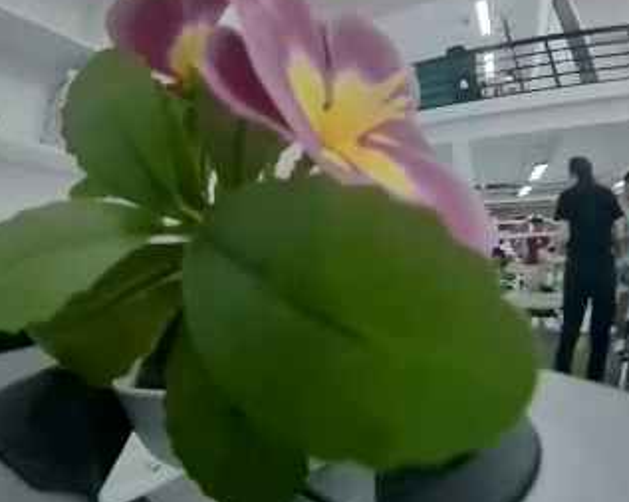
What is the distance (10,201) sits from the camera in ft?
1.915

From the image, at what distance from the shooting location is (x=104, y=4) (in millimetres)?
611

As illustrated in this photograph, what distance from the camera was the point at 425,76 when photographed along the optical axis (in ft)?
12.595

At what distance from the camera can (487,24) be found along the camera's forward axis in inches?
134.85

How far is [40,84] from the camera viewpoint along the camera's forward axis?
577 millimetres

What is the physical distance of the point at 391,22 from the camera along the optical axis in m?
4.094

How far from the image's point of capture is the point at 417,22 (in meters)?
3.915

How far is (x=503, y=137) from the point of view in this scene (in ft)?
10.736

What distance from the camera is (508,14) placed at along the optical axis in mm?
3234

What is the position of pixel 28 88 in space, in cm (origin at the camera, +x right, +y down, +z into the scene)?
(-84.1, -45.7, 54.8)

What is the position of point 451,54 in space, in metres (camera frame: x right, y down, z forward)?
(2.074, -2.647, 3.620)
